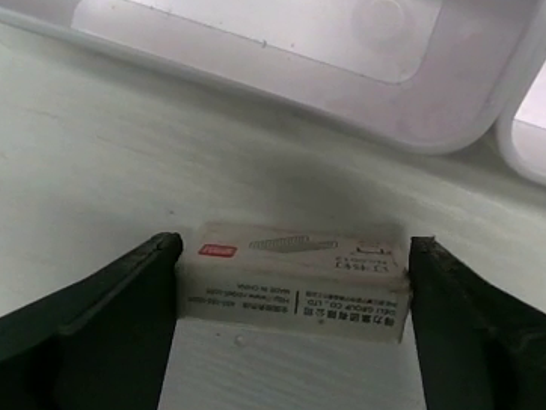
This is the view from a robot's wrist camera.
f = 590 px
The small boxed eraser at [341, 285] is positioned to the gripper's right.
